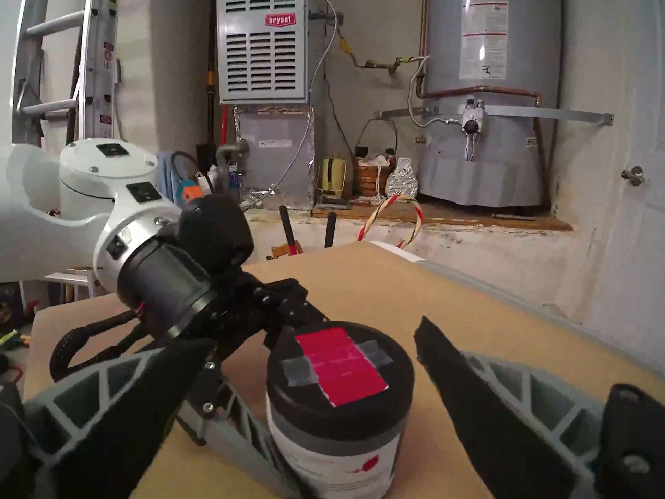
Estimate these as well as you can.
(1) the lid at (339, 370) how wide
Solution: 2.6 inches
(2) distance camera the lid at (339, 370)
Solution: 6.0 inches
